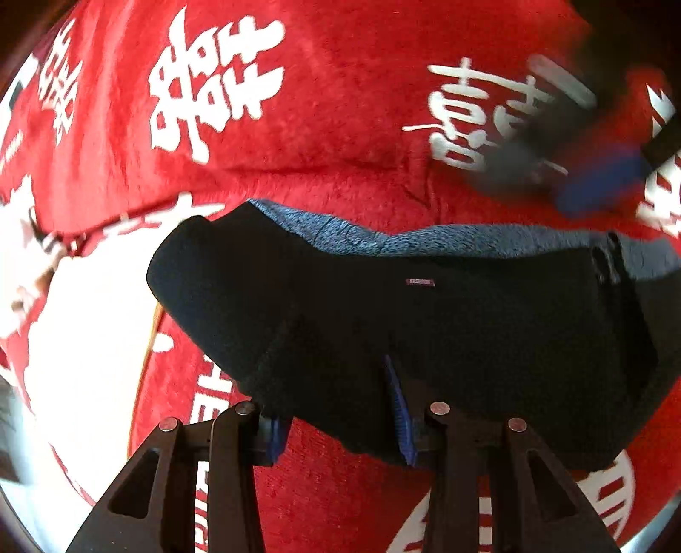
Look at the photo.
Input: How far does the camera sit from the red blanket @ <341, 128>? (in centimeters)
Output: 22.9
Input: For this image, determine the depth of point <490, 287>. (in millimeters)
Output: 180
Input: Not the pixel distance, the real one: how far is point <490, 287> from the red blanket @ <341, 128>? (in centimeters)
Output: 20.4
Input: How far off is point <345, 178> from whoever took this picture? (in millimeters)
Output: 297
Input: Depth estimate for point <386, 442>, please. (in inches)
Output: 3.6
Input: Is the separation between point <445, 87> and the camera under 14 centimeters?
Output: No.
